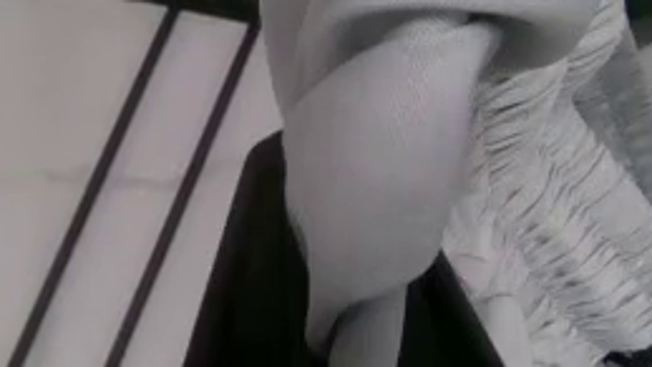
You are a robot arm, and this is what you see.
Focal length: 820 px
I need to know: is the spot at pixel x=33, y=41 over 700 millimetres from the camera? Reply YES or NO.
YES.

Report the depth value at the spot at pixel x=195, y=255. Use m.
1.152 metres.

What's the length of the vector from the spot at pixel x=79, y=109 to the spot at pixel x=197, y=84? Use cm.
19.8 centimetres.

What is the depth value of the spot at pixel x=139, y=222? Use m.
1.187 metres.

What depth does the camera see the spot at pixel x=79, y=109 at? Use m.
1.269 metres.

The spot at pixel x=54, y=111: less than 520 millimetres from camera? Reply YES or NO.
NO.

